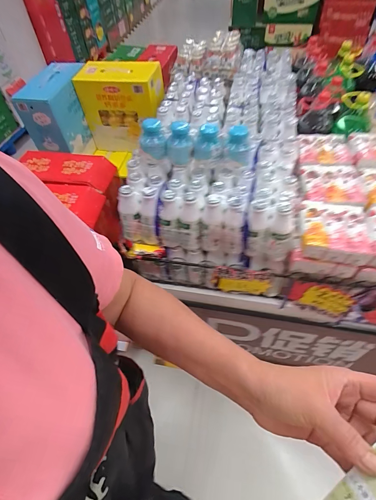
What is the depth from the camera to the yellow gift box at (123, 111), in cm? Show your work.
Edges: (73, 86), (164, 87)
Real size parallel to the image plane ≈ 33.5 cm
Size in the image = √((164 − 73)² + (87 − 86)²) = 91 px
Focal length ≈ 300 px
Depth = focal length × real size / size in the image = 300 × 33.5 / 91 = 110.4 cm
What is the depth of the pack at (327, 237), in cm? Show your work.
Edges: (290, 264), (375, 264)
Real size parallel to the image plane ≈ 19.5 cm
Size in the image = 375 − 290 = 85 px
Depth = focal length × real size / size in the image = 300 × 19.5 / 85 = 68.8 cm
